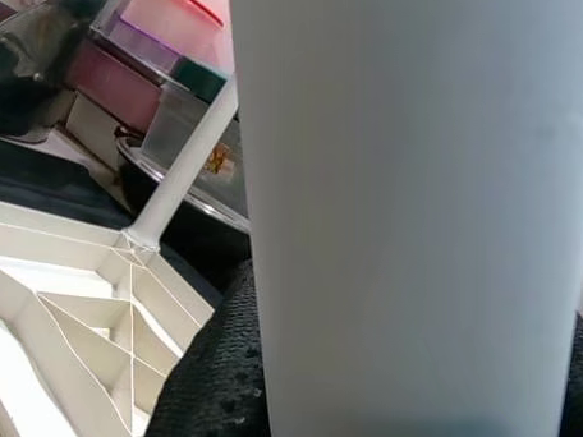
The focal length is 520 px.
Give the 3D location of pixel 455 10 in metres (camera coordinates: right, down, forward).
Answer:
(0.016, -0.020, 0.048)

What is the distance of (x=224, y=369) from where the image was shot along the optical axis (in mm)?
65

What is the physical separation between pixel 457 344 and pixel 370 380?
10 mm

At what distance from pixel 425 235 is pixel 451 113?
0.01m

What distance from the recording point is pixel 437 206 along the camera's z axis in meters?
0.05

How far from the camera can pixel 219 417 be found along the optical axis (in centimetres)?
5.9

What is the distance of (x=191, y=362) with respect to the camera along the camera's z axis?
6.9 centimetres

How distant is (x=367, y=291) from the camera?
0.185 feet

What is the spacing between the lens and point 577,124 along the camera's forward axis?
0.172 feet

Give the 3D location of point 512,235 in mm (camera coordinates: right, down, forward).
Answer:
(24, 2, 54)

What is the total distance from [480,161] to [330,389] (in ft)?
0.10

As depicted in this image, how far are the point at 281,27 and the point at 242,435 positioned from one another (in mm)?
45

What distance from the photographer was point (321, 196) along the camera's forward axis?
5.7 cm

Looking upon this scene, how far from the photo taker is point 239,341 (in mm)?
70

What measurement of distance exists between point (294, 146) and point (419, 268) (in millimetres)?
19

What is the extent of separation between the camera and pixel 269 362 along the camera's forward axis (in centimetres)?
6.0

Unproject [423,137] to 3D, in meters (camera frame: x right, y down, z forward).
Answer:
(0.013, -0.008, 0.052)

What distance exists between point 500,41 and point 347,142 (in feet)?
0.06
